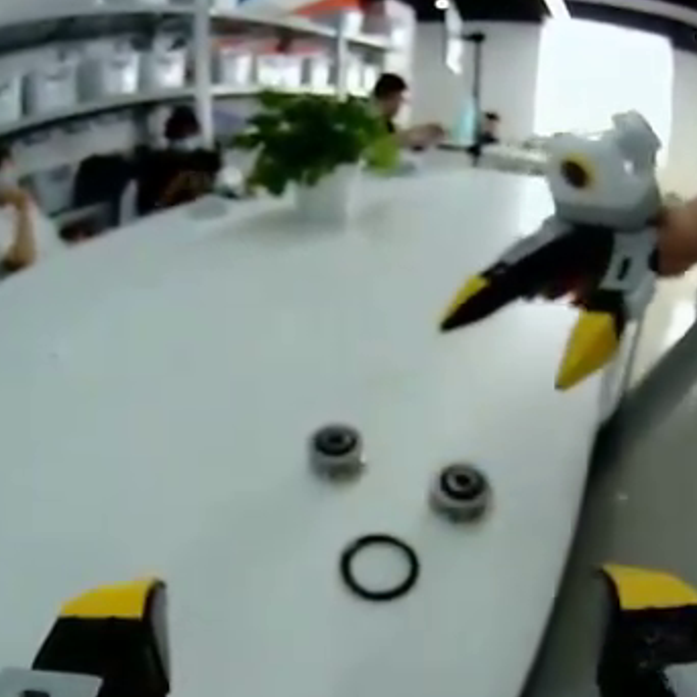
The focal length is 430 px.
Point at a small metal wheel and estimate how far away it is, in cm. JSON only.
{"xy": [461, 490], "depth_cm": 26.8}
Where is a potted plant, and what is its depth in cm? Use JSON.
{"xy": [314, 139], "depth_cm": 75.5}
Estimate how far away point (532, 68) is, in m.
3.960
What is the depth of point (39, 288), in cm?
66.3
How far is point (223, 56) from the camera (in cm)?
199.6
